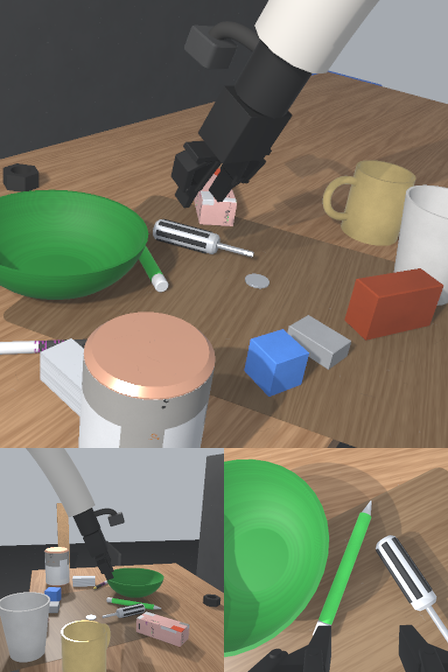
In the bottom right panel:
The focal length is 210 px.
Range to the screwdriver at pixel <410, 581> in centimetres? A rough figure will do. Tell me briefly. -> The screwdriver at pixel <410, 581> sits about 18 cm away.
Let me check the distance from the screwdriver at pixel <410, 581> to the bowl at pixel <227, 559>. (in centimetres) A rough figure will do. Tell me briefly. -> Around 19 cm, point to point.
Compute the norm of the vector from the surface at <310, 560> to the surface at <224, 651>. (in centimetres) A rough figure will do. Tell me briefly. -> ~9 cm
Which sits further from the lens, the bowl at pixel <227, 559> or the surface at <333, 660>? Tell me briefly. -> The bowl at pixel <227, 559> lies farther out.
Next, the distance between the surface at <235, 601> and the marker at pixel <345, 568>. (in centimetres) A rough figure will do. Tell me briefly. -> It's about 11 cm.
